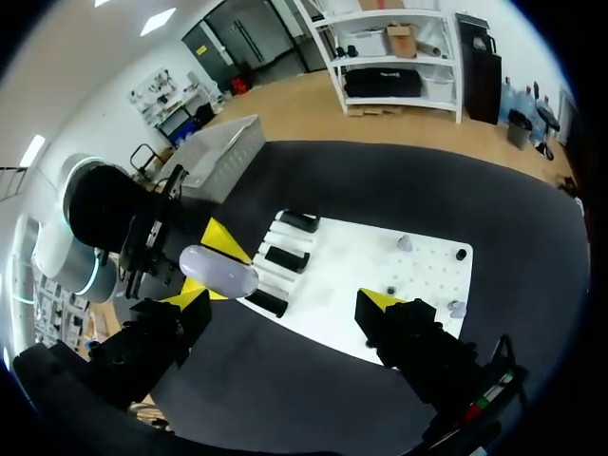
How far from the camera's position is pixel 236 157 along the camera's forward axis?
43.2cm

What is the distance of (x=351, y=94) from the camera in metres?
1.610

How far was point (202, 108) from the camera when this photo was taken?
362.1cm

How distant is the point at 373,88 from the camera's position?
1440mm

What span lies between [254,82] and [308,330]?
4832 mm

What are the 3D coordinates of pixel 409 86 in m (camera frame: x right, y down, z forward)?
(1.042, -1.181, 1.232)

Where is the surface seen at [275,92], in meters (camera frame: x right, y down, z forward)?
(-0.275, -2.261, 2.998)

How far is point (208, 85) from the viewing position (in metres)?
3.764

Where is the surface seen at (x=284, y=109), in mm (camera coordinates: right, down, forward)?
(-82, -1477, 2364)

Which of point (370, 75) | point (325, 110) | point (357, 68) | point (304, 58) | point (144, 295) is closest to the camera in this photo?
point (144, 295)

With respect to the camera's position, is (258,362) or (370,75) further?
(370,75)

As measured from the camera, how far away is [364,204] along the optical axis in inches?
11.07

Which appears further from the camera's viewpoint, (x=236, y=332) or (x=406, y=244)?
(x=236, y=332)

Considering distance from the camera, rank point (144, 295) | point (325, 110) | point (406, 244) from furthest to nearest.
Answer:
point (325, 110), point (144, 295), point (406, 244)

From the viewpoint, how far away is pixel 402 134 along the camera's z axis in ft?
4.338

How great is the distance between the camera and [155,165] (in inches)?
120.95

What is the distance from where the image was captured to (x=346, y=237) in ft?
0.854

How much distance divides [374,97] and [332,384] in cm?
204.1

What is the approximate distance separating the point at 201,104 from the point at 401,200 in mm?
4972

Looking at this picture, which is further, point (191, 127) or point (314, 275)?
point (191, 127)

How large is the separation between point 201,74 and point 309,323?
536.9cm

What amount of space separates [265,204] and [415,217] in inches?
10.00
